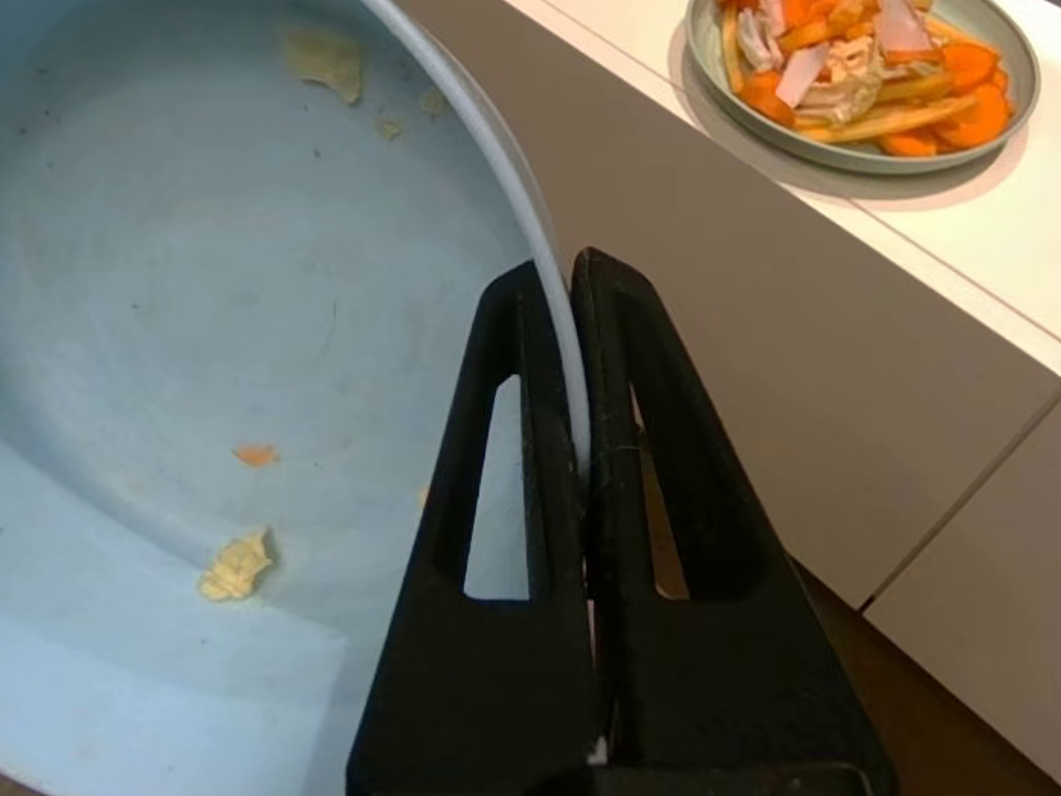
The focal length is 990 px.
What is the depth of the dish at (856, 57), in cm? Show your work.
True span ≈ 19.7 cm
Edges: (689, 11), (1031, 106)
Span in pixels = √((1031 - 689)² + (106 - 11)²) = 355 px
Distance from the camera = focal length × true span / span in pixels = 990 × 19.7 / 355 = 54.9 cm
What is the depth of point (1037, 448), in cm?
49.7
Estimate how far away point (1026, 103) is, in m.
0.533
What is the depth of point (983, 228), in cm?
51.3
